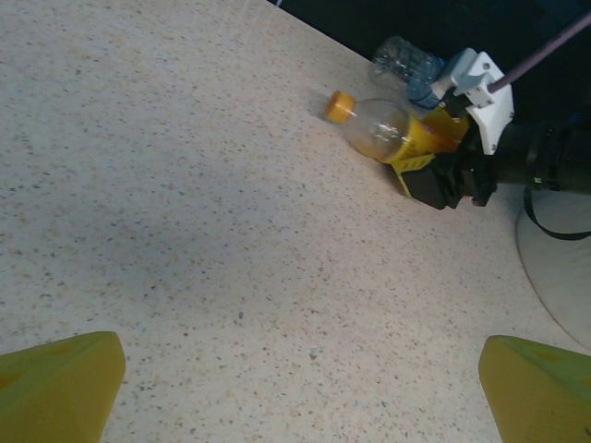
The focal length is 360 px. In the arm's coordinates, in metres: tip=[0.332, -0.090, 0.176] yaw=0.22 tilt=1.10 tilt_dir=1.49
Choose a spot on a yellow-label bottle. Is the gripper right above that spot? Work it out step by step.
Yellow-label bottle: at (380, 131)
Spot straight below the gripper: (168, 399)
Offset right in the picture ≈ 0.163 m
Offset up in the picture ≈ 0.262 m
Picture right, in the arm's axes = (cos(yaw), sin(yaw)) = (cos(0.22), sin(0.22)) = (0.976, 0.218)
Picture up, in the arm's axes = (-sin(yaw), cos(yaw)) = (-0.218, 0.976)
Move = offset right * picture right + offset up * picture up = 0.163 * (0.976, 0.218) + 0.262 * (-0.218, 0.976) = (0.102, 0.291) m
New position = tip + move = (0.332, -0.090) + (0.102, 0.291) = (0.434, 0.201) m
Distance to move = sqrt(0.102^2 + 0.291^2) = 0.308 m
Lined up (within 0.02 m)? 0.308 >= 0.02, so no
